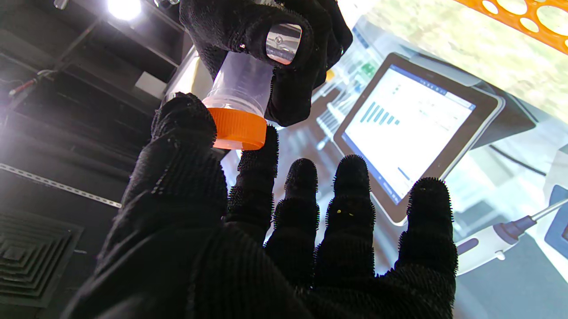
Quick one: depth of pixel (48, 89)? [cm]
291.8
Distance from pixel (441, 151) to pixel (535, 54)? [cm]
34.0
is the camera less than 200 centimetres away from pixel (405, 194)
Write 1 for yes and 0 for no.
1
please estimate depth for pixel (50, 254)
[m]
1.645
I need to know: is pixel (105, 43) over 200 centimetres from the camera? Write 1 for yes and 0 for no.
1
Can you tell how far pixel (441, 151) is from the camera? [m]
0.617
